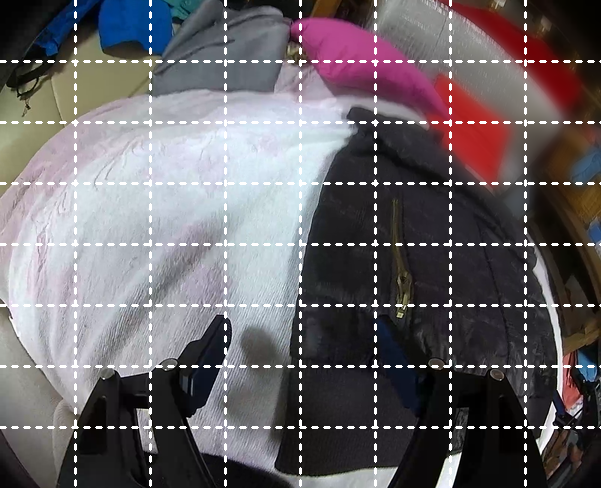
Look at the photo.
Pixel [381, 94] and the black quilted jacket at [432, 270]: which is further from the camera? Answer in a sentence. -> Measured from the camera, the farther of pixel [381, 94] and the black quilted jacket at [432, 270] is pixel [381, 94].
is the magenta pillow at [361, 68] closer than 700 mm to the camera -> Yep
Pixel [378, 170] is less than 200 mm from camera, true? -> Nope
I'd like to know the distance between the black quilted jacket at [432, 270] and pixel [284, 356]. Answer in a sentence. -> The distance of the black quilted jacket at [432, 270] from pixel [284, 356] is about 142 mm.
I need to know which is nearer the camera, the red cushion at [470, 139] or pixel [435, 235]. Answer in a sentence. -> Comparing how far the red cushion at [470, 139] and pixel [435, 235] are from the camera, the nearer is pixel [435, 235].
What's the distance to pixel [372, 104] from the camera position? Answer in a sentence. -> Pixel [372, 104] sits 442 mm from the camera.
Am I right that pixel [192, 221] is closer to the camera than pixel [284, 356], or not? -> Nope
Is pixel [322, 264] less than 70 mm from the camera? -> Nope
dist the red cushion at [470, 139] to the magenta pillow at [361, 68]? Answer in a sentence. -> As the crow flies, the red cushion at [470, 139] to the magenta pillow at [361, 68] is 602 mm.
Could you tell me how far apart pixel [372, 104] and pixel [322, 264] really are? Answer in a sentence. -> In the real scene, pixel [372, 104] and pixel [322, 264] are separated by 497 mm, point to point.
